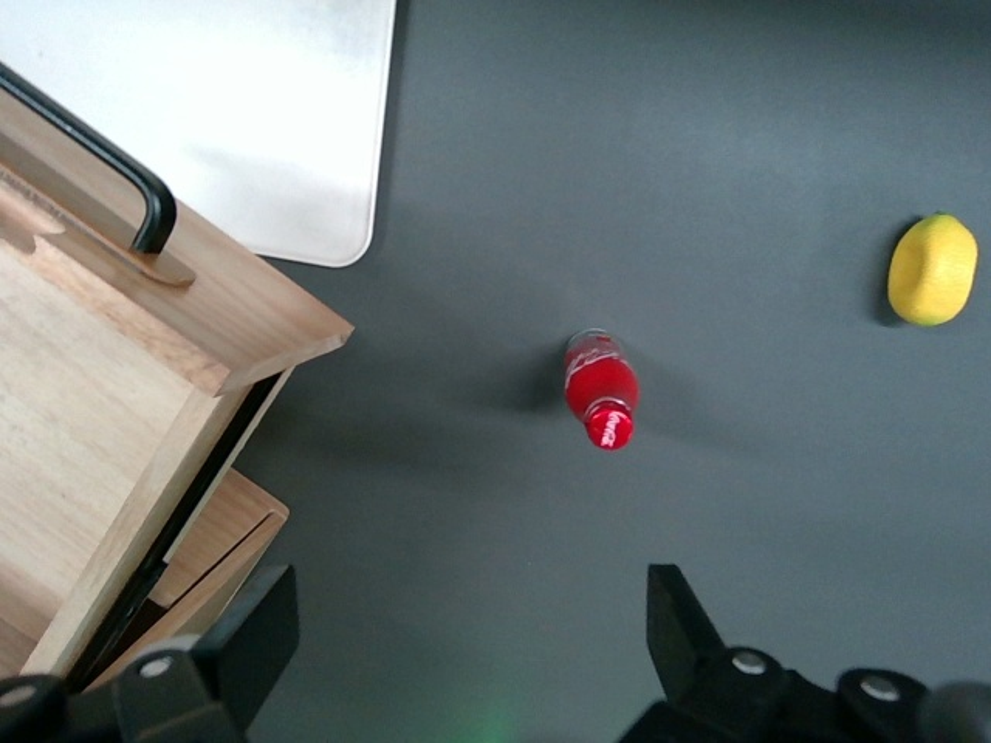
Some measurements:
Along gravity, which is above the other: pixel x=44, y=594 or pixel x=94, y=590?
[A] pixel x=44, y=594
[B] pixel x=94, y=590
[B]
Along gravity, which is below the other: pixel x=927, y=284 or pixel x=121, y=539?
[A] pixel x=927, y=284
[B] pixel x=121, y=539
[A]
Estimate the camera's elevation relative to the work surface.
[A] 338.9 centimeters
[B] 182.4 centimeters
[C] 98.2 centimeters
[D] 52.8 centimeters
[D]
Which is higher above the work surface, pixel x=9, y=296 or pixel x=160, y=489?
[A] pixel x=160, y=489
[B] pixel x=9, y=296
[A]
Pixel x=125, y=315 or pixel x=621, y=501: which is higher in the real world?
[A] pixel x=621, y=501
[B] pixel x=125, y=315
[B]
